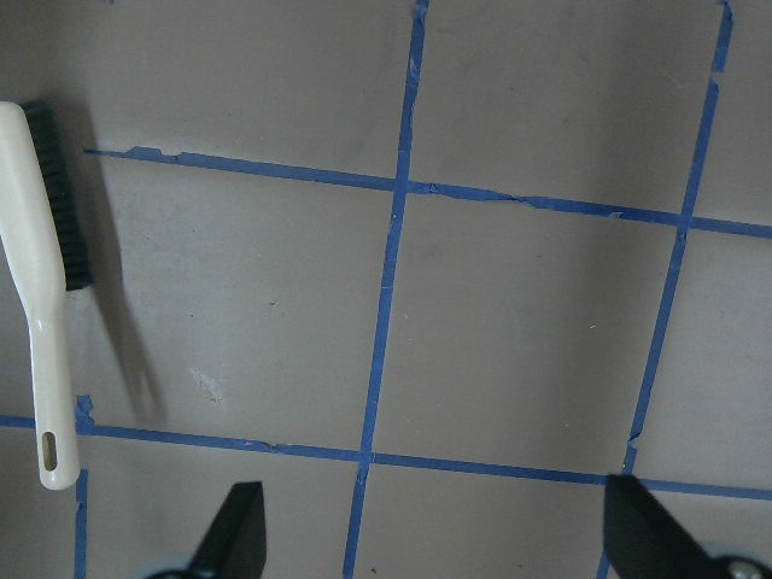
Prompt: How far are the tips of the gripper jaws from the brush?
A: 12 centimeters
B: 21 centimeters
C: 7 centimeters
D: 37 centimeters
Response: D

